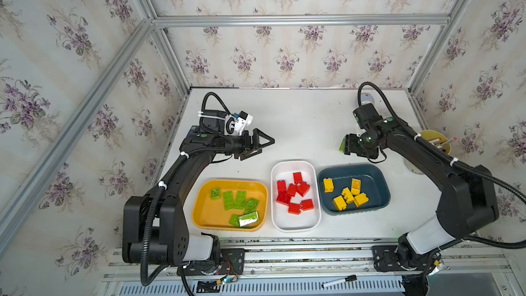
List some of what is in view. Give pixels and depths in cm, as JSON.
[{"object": "long green lego brick", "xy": [228, 196], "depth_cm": 86.6}, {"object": "white plastic tray", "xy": [295, 184], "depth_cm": 89.9}, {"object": "yellow plastic tray", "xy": [209, 213], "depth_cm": 83.3}]
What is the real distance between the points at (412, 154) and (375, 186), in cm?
39.1
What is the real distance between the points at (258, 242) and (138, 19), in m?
0.921
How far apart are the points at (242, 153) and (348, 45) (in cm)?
72.7
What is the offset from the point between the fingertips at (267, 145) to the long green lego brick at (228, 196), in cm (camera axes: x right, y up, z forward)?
-14.5, -19.2, 5.9
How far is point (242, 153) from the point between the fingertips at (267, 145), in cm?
10.5
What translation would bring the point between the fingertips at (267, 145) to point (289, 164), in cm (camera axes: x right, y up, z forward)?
7.2, -8.6, 9.7
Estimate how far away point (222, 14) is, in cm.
101.3
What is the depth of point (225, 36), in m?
1.101
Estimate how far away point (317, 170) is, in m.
0.892
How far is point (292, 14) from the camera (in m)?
1.012
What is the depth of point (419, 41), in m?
1.093
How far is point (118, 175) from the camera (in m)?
0.793
